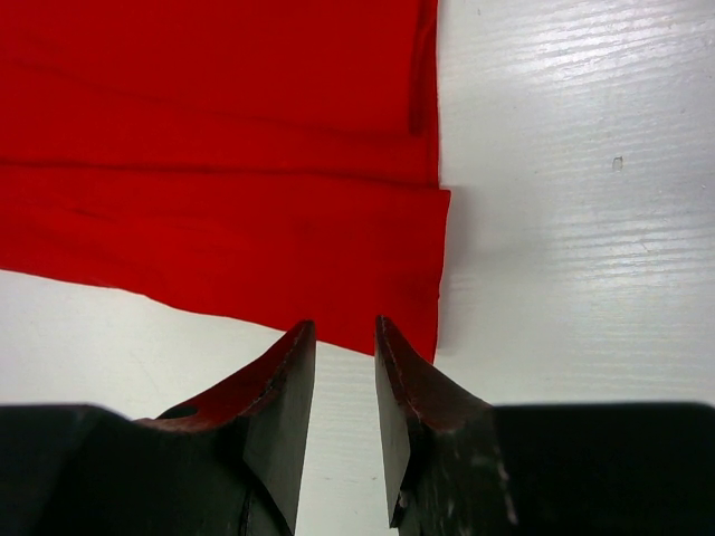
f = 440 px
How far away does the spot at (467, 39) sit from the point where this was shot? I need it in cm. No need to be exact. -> Maybe 16 cm.
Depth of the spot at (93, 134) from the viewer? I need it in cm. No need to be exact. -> That's 22 cm.
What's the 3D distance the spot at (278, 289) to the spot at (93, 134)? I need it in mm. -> 123 mm or so.
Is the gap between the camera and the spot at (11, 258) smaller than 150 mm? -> no
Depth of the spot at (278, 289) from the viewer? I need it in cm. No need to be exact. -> 22 cm, roughly.
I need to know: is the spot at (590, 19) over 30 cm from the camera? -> no
